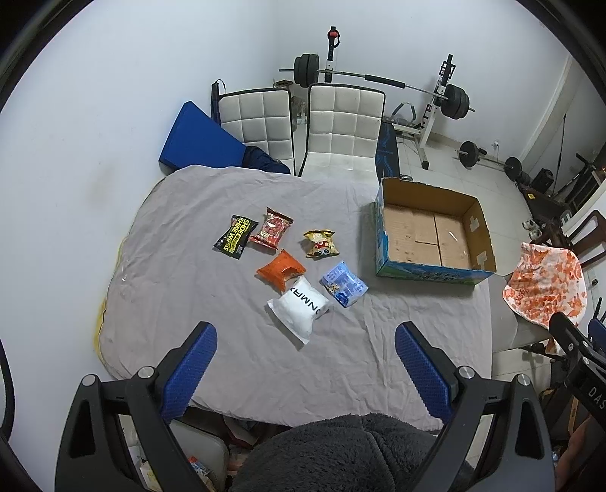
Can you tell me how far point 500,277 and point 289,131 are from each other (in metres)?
1.309

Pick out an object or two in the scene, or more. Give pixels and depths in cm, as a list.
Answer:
- red snack bag [271, 228]: 60.1 cm
- blue cushion [197, 136]: 78.8 cm
- black wipes pack [235, 241]: 59.6 cm
- open cardboard box [432, 231]: 61.6 cm
- yellow bag [320, 244]: 56.3 cm
- white pouch [299, 309]: 49.3 cm

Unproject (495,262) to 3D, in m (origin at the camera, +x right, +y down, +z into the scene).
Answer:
(0.501, 0.013, 0.457)

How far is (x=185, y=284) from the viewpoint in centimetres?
53.7

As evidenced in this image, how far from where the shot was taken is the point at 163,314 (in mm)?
494

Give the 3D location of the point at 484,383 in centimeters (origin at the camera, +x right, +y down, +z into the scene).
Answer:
(6.9, 4.9, 5.9)

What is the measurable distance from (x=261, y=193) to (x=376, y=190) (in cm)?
35.7

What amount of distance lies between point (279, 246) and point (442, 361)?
53.5 cm

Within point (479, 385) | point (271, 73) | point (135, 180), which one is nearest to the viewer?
point (479, 385)

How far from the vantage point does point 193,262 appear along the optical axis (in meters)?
0.567

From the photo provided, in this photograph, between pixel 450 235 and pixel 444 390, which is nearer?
pixel 444 390

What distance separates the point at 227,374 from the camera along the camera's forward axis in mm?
447

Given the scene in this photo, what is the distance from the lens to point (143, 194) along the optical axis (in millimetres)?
642

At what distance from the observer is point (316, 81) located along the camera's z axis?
1.464 m

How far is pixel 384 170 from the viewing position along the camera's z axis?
1555mm

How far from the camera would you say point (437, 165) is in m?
1.825

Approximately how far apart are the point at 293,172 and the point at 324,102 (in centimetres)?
40.7

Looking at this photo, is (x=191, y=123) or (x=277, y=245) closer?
(x=277, y=245)
